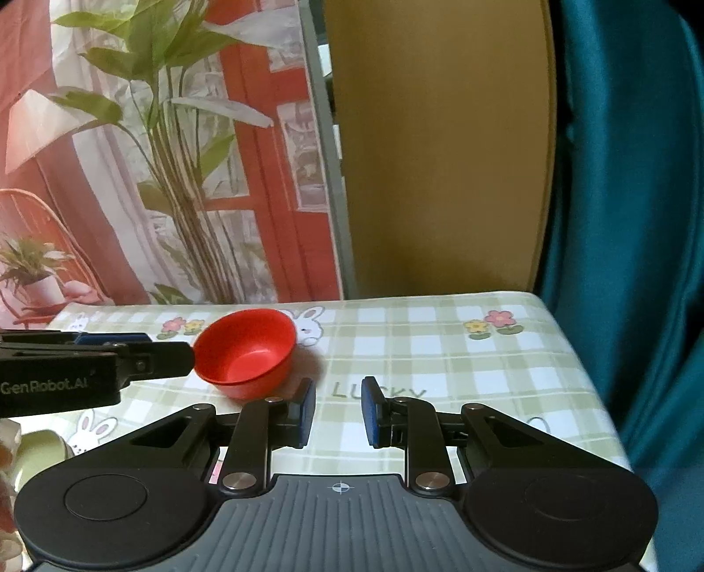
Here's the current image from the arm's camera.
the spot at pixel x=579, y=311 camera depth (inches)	15
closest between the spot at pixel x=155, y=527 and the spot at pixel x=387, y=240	spot at pixel x=155, y=527
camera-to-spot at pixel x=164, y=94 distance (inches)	13
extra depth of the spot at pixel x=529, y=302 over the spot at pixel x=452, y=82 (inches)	4
